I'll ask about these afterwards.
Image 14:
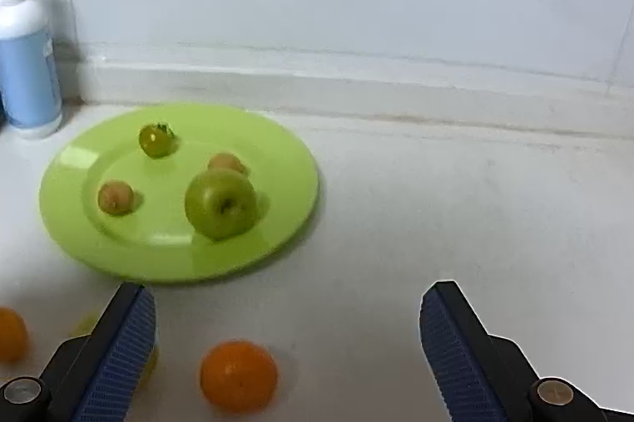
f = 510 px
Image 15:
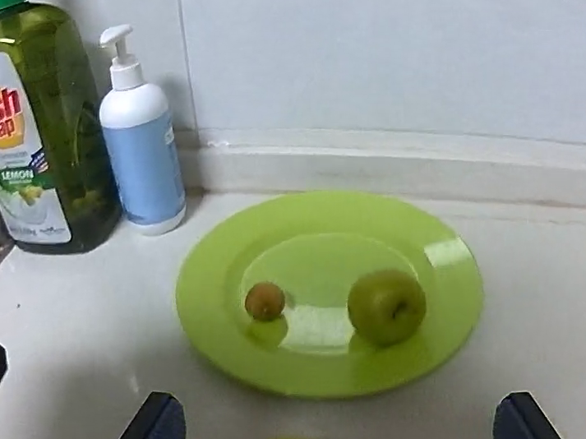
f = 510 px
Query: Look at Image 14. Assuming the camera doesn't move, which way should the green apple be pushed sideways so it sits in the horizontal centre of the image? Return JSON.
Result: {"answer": "right"}
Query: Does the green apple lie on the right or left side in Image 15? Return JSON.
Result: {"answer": "right"}
